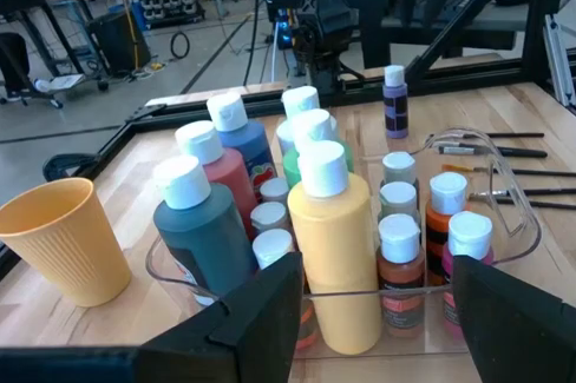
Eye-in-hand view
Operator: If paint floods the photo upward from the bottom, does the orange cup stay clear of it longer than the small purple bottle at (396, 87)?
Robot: No
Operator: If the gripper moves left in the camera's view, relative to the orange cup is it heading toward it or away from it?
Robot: Toward it
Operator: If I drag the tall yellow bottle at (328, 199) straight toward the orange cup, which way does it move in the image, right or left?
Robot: Left
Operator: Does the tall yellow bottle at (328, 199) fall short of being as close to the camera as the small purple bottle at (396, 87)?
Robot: No
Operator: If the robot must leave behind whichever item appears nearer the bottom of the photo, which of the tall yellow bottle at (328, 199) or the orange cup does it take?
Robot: The tall yellow bottle
